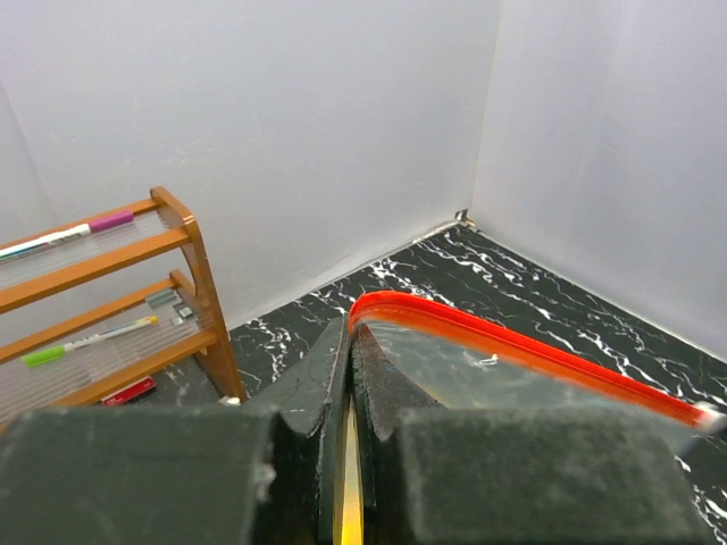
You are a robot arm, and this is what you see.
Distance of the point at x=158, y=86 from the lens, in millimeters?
551
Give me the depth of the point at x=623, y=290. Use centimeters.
79.9
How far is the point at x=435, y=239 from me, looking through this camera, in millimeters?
955
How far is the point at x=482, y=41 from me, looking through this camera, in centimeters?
83.3
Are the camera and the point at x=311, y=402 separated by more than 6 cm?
yes
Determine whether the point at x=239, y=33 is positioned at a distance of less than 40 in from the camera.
yes
